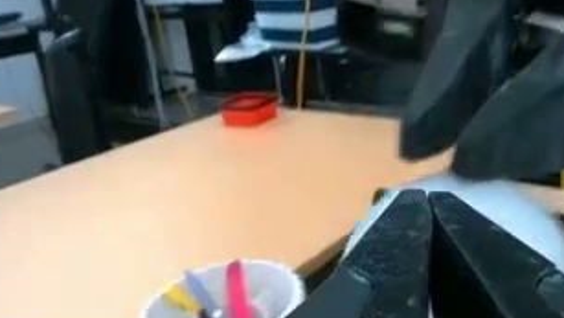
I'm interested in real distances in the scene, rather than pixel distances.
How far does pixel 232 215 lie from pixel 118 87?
3.057 m

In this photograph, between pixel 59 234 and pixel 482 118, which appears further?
pixel 59 234

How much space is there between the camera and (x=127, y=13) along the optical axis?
12.071 feet

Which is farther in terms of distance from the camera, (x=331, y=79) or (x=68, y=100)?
(x=331, y=79)

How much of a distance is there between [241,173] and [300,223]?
261mm

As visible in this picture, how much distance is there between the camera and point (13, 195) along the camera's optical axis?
1.167 metres

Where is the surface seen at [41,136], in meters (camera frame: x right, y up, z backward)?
(-1.362, 0.136, -3.605)

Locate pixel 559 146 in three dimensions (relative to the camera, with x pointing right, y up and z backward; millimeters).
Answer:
(70, 3, -142)

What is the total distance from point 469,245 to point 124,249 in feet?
2.721

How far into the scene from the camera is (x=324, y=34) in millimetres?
2287

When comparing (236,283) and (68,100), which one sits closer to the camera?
(236,283)

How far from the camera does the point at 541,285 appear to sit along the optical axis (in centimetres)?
6.6

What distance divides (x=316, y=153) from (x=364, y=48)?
884mm

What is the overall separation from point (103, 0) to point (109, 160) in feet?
7.985

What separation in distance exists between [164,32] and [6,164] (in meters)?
1.207

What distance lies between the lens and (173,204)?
994 mm

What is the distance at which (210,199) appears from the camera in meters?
0.986

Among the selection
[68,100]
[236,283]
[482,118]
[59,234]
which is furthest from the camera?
[68,100]

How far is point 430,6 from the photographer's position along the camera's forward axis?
187mm

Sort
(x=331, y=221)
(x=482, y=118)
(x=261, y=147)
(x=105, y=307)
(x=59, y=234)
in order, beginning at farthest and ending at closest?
(x=261, y=147)
(x=59, y=234)
(x=331, y=221)
(x=105, y=307)
(x=482, y=118)

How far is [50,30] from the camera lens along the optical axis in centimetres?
288.5

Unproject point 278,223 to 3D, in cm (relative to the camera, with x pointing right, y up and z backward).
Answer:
(-0.2, -8.9, -85.6)

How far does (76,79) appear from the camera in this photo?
1651mm
